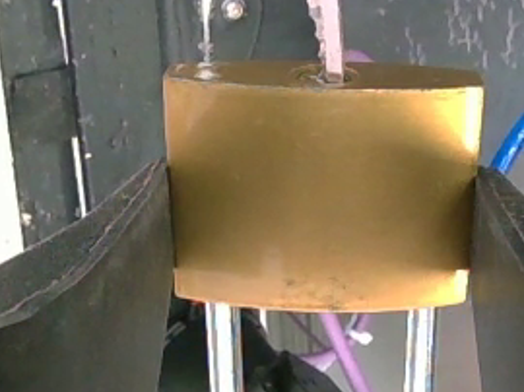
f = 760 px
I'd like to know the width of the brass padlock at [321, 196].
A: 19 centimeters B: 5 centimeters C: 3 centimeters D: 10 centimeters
B
